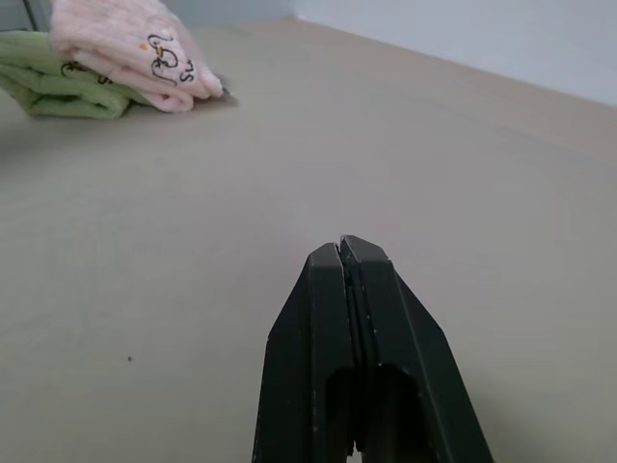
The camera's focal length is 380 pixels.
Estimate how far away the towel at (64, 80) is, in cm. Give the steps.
Physical size ≈ 6.3 cm
Edge pixels: (43, 114), (76, 63)
Size in pixels = √((76 − 43)² + (114 − 63)²) = 61 px
Distance = focal length × physical size / size in pixels = 380 × 6.3 / 61 = 39.2 cm
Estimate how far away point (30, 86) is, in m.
0.365
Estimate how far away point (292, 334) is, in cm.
6.5
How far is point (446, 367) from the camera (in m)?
0.061
